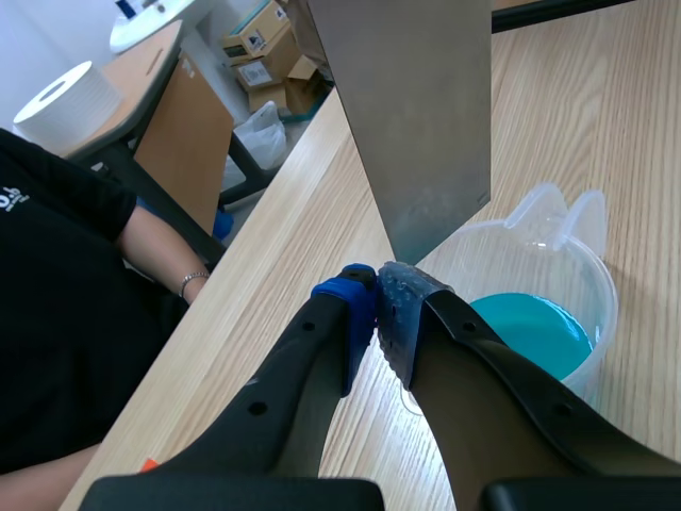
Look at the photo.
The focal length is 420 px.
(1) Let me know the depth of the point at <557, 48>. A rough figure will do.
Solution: 403 mm
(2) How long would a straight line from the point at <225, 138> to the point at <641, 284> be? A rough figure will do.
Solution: 1401 mm
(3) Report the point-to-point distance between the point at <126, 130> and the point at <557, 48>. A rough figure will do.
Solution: 886 mm
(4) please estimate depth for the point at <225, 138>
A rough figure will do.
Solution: 1434 mm
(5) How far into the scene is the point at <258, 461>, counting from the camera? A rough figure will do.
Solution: 57 mm
